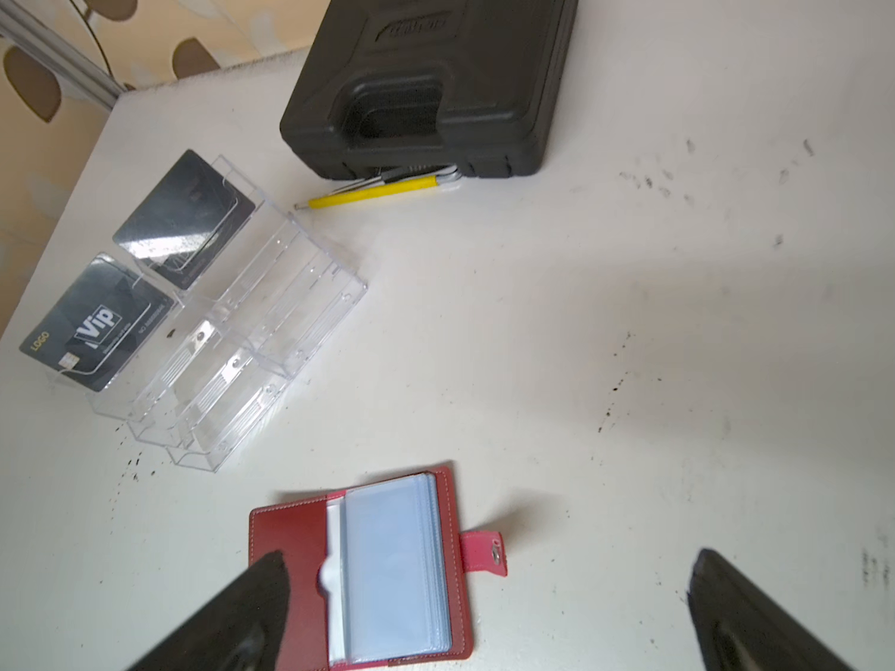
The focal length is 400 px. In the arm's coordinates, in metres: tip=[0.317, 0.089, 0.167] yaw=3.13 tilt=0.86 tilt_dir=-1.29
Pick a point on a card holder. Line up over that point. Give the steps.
Card holder: at (390, 569)
Where the gripper would land: (569, 535)
Offset right in the picture ~ -0.117 m
Offset up in the picture ~ -0.021 m
Picture right, in the arm's axes = (cos(yaw), sin(yaw)) = (cos(3.13), sin(3.13)) = (-1.000, 0.012)
Picture up, in the arm's axes = (-sin(yaw), cos(yaw)) = (-0.012, -1.000)
Move = offset right * picture right + offset up * picture up = -0.117 * (-1.000, 0.012) + (-0.021) * (-0.012, -1.000) = (0.117, 0.020) m
Goal = tip + move = (0.317, 0.089) + (0.117, 0.020) = (0.434, 0.109) m
Distance to move = sqrt(0.117**2 + 0.020**2) = 0.119 m
Lined up before the move (within 0.02 m)? 0.119 >= 0.02, so no
